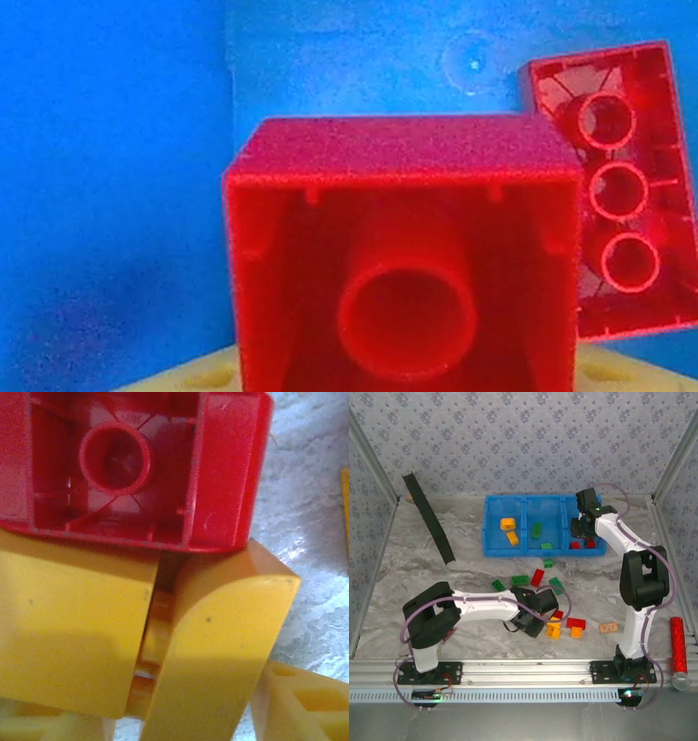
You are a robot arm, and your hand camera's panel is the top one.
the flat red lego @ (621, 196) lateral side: Right.
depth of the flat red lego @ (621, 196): 6.5 in.
